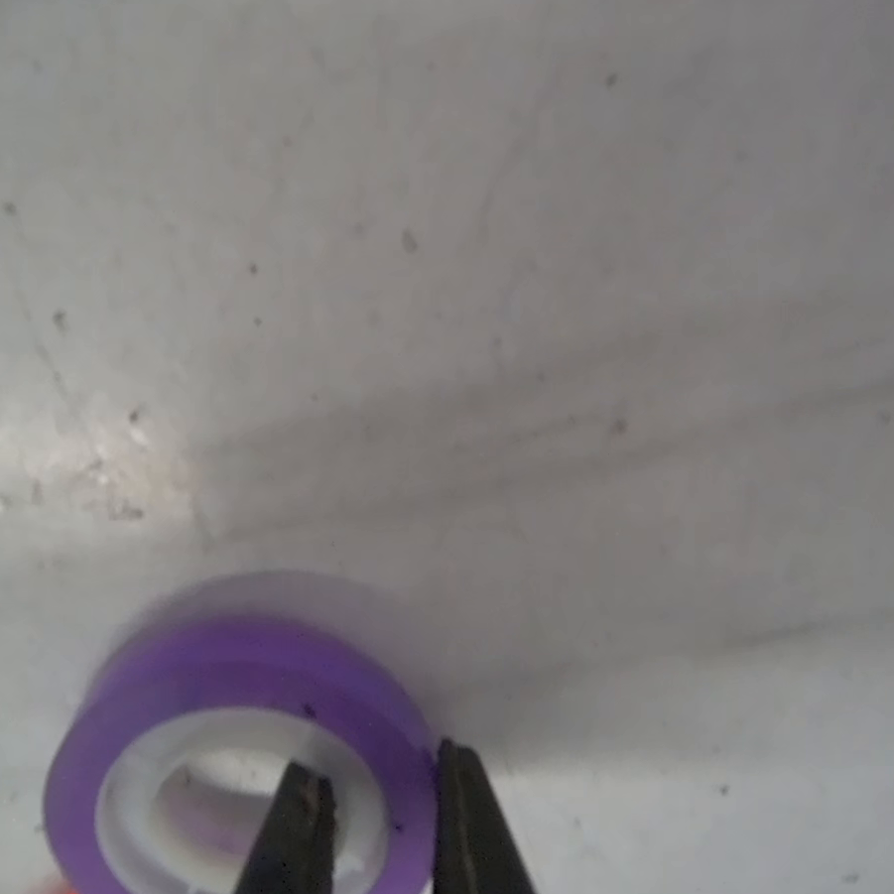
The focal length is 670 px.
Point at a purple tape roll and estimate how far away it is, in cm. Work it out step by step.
Position in the image: (233, 696)
Opposite edges: (46, 789), (433, 780)
Apparent size = √((433 − 46)² + (789 − 780)²) = 387 px
Physical size ≈ 5.3 cm
Distance = focal length × physical size ÷ apparent size = 670 × 5.3 ÷ 387 = 9.2 cm
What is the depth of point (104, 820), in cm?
9.3
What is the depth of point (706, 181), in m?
0.07
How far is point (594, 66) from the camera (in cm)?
6.5
